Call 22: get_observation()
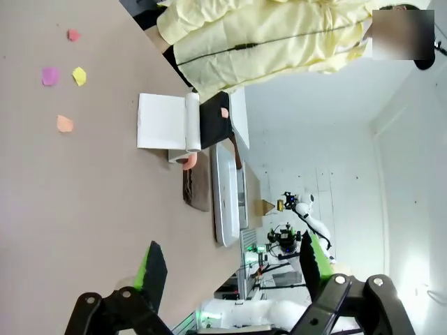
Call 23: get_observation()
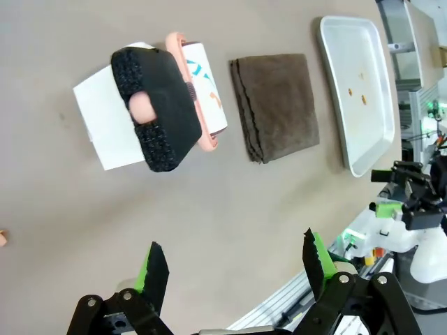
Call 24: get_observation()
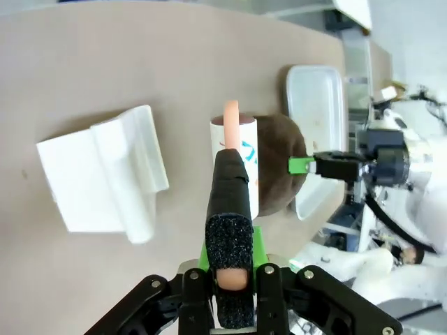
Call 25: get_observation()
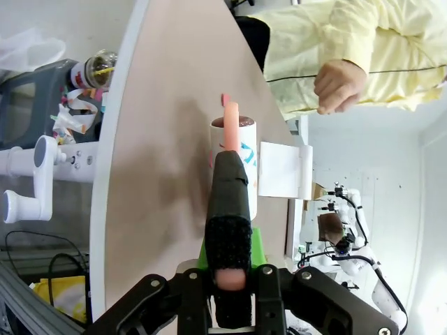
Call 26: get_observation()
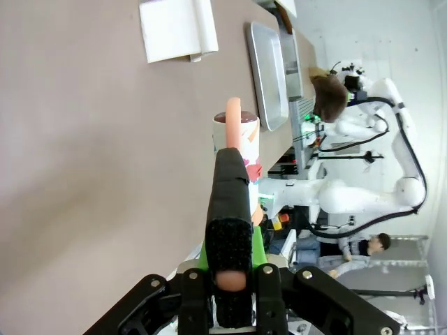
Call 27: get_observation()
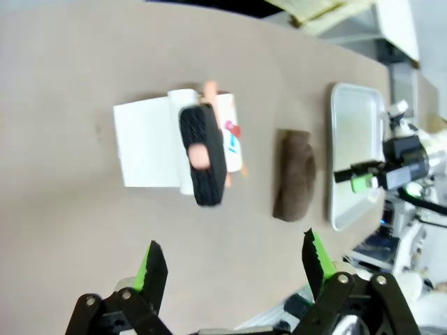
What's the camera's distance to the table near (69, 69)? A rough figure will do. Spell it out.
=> twenty-four centimetres
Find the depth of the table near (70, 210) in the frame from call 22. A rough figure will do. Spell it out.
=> twenty-five centimetres
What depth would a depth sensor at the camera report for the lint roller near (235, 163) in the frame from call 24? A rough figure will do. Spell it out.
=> fourteen centimetres
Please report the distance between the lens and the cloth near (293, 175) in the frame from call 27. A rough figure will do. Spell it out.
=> forty-five centimetres
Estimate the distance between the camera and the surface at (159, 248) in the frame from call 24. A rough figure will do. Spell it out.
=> thirty-four centimetres
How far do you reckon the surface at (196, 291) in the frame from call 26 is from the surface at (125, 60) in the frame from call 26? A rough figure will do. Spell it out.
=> thirty-four centimetres
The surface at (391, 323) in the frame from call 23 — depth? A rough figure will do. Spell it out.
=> seven centimetres
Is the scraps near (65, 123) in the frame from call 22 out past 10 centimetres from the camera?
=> yes
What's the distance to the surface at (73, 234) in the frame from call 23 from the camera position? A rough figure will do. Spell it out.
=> twenty-six centimetres
